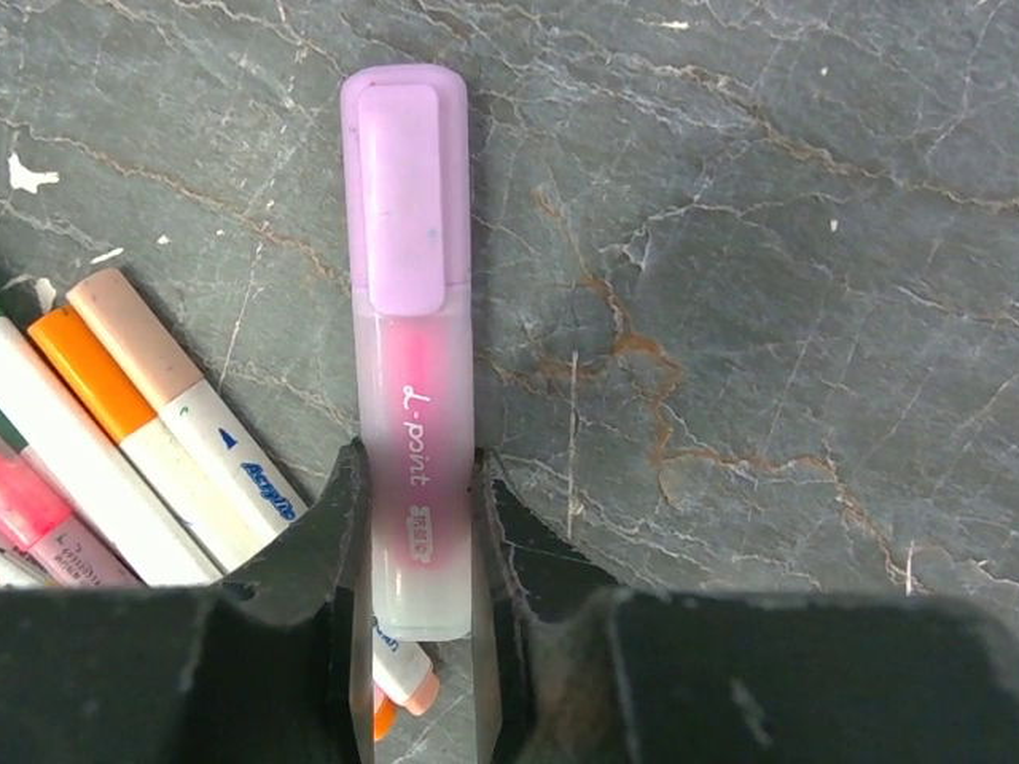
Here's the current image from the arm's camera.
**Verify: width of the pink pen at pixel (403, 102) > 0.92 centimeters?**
Yes

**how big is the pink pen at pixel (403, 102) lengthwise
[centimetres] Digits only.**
11.7

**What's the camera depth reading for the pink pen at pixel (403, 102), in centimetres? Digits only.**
12.2

